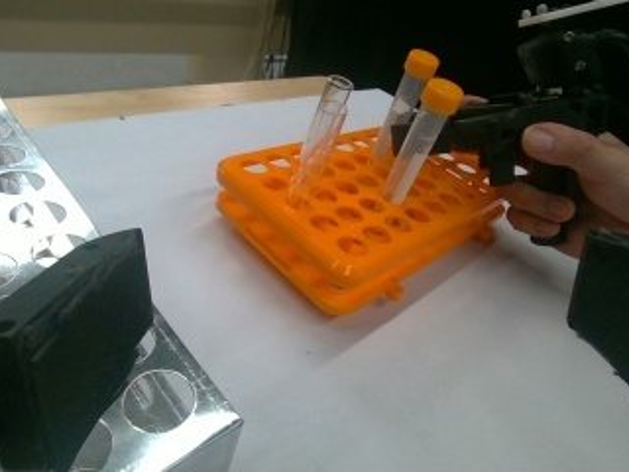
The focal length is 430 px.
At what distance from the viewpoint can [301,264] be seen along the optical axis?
25.4cm

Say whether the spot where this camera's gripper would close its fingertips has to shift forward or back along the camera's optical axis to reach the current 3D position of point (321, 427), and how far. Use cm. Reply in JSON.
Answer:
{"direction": "forward", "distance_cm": 8.9}

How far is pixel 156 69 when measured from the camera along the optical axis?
165.7 cm

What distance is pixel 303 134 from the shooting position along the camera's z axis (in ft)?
1.49

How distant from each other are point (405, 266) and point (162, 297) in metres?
0.15

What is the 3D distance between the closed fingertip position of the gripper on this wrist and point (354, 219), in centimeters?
15.7

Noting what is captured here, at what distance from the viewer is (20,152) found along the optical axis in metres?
0.19

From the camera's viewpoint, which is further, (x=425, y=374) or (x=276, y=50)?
(x=276, y=50)

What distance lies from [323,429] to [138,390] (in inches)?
4.29

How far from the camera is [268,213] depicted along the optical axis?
251mm

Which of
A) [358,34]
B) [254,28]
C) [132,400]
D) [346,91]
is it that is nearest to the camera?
[132,400]

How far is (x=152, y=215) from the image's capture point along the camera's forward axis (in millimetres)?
291

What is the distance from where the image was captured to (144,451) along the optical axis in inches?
4.20

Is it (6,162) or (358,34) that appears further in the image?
(358,34)

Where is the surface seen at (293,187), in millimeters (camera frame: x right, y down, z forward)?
(-12, -28, 249)

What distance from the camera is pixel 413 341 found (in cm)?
25.9

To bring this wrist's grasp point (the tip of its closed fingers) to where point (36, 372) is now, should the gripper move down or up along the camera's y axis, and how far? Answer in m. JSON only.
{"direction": "down", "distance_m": 0.016}

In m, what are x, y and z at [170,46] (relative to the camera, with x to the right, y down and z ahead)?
(-0.550, -0.722, 1.615)

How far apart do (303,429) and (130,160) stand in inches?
9.74

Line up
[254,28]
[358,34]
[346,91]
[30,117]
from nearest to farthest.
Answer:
[346,91] < [30,117] < [358,34] < [254,28]

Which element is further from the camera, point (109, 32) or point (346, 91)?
point (109, 32)

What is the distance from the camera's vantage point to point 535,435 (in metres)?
0.23

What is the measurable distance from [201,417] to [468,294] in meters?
0.24

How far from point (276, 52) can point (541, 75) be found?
5.626ft

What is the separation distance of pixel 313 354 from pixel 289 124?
0.30 metres

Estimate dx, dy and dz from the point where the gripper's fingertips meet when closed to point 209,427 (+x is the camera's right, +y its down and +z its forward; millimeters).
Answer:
(-38, 50, 4)

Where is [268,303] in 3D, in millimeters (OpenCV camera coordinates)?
(-27, 40, 254)
